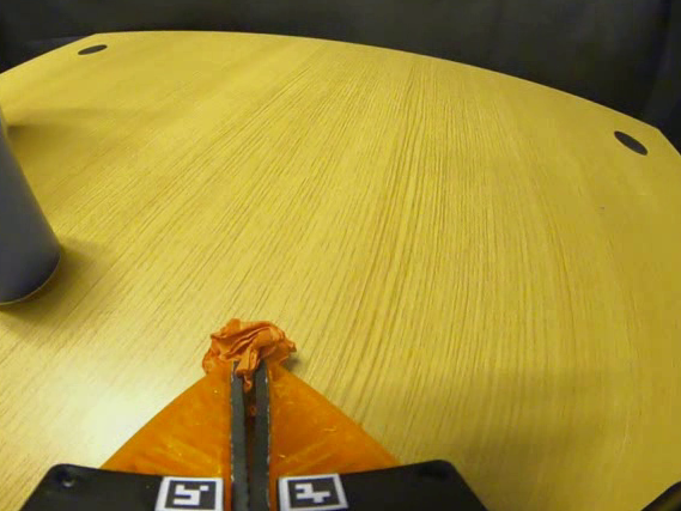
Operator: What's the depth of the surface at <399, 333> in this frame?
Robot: 17.3 centimetres.
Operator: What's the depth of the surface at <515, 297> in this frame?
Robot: 19.8 centimetres.
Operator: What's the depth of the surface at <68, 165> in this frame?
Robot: 23.1 centimetres.
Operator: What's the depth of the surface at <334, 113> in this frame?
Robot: 32.8 centimetres.
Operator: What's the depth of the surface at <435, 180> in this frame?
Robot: 26.8 centimetres.
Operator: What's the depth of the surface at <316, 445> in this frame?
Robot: 9.4 centimetres.
